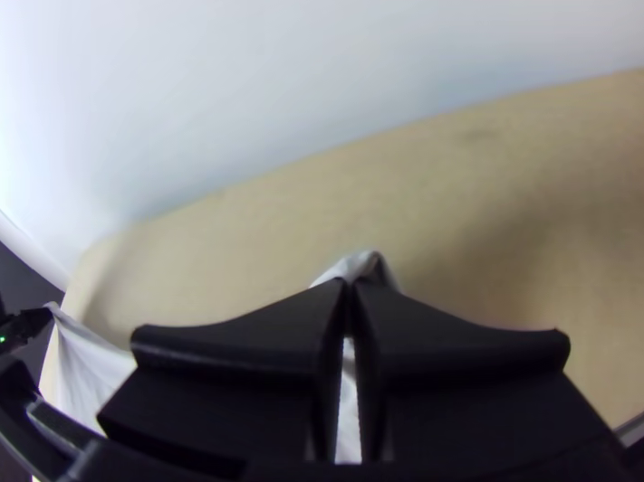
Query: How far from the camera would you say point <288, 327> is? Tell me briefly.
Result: Point <288, 327> sits about 57 mm away.
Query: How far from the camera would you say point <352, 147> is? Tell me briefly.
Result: Point <352, 147> sits about 283 mm away.
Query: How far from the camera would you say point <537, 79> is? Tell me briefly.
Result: Point <537, 79> sits about 227 mm away.
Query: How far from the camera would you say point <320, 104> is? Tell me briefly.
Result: Point <320, 104> sits about 296 mm away.
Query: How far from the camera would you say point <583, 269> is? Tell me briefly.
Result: Point <583, 269> sits about 123 mm away.
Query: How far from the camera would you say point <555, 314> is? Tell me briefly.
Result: Point <555, 314> sits about 123 mm away.
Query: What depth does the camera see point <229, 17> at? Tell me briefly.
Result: I'd say 220 mm.
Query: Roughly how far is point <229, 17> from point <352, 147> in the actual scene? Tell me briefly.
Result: Roughly 174 mm.
